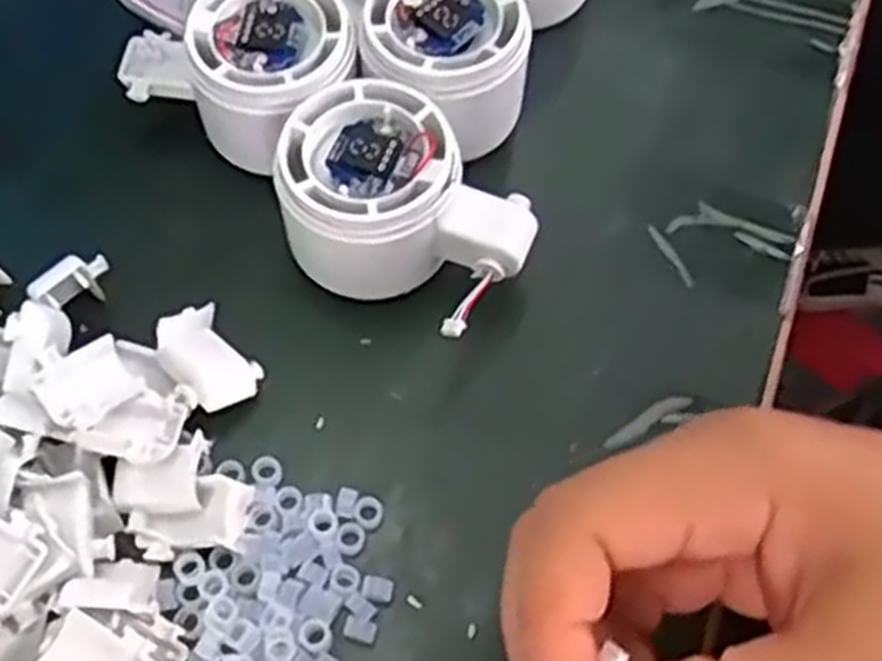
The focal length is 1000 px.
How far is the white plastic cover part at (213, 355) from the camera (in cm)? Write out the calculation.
Edge pixels: (171, 315), (237, 404)
True span ≈ 3.6 cm
Span in the image = √((237 − 171)² + (404 − 315)²) = 111 px
Distance from the camera = focal length × true span / span in the image = 1000 × 3.6 / 111 = 32.4 cm
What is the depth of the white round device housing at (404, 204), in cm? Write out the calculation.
Edge pixels: (279, 207), (533, 207)
True span ≈ 8.3 cm
Span in the image = 533 − 279 = 254 px
Distance from the camera = focal length × true span / span in the image = 1000 × 8.3 / 254 = 32.7 cm
